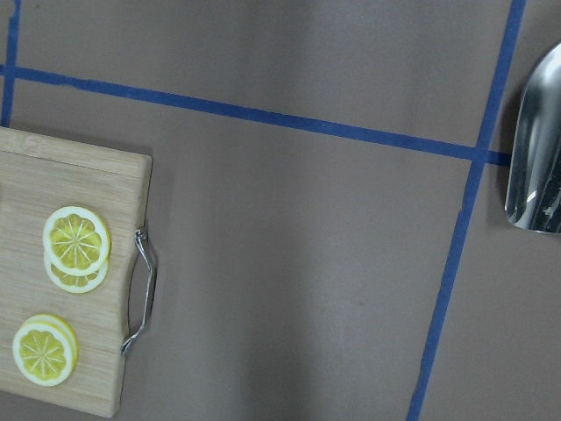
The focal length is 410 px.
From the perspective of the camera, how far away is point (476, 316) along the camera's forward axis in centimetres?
33.0

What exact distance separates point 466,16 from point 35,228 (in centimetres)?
38.7

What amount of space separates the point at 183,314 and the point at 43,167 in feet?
0.566

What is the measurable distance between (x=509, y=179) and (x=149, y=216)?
11.49 inches

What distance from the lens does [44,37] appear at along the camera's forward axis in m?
0.342

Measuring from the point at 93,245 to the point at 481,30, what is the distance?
1.143 feet

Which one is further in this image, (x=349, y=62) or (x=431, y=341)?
(x=431, y=341)

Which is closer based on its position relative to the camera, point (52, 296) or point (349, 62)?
point (349, 62)

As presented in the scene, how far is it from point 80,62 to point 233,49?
13.2cm

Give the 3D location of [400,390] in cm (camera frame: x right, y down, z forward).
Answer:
(10.1, 15.5, 34.6)

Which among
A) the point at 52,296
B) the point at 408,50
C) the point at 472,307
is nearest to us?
the point at 408,50

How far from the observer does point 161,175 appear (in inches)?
13.61

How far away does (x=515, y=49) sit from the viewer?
0.300m

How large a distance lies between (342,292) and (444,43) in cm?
21.1

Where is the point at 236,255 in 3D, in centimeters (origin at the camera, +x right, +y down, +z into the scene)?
(-3.9, 4.0, 34.8)

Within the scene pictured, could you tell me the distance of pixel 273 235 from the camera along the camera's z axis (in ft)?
1.121

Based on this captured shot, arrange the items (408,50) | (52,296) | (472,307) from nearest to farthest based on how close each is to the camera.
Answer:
1. (408,50)
2. (472,307)
3. (52,296)

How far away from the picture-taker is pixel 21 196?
0.345 meters

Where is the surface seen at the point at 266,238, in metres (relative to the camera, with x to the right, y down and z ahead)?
(-0.012, 0.024, 0.343)

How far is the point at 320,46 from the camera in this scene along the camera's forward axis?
31.7cm

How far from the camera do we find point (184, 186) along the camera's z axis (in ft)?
1.131

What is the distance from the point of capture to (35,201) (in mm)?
344

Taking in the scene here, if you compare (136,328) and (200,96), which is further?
(136,328)
